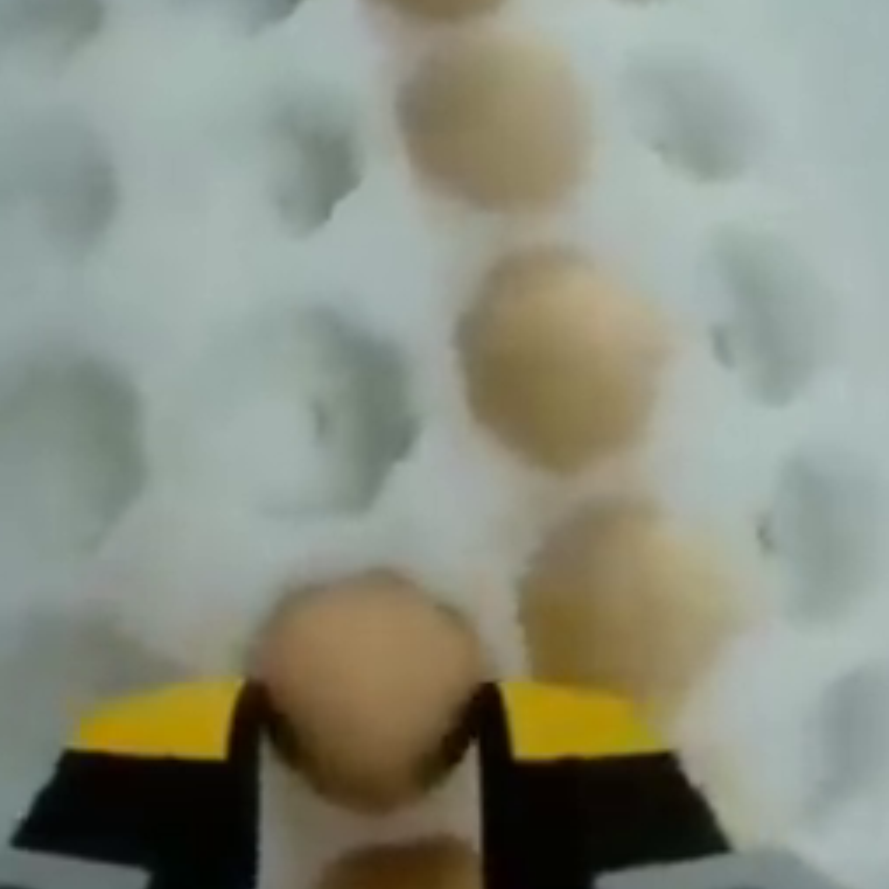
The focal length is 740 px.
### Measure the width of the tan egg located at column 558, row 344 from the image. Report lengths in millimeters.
40

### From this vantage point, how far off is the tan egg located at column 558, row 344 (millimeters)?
128

